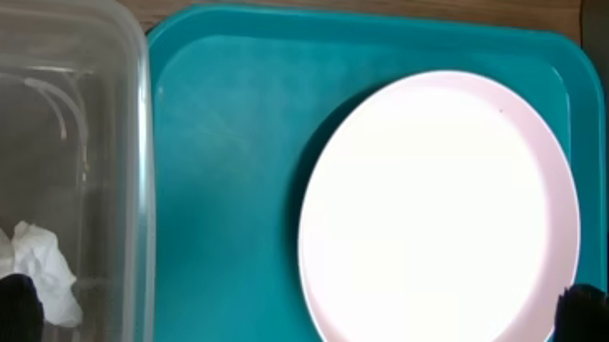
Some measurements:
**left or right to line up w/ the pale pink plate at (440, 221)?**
Right.

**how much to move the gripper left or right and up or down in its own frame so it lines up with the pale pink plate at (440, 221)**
Right by 8.5 cm; down by 12.9 cm.

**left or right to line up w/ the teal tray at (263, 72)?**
Left.

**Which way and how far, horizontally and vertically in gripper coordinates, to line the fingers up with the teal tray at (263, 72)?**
Left by 2.0 cm; down by 3.7 cm.

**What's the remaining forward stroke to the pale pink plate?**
19.3 cm.

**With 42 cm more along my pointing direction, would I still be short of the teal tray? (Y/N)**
N.

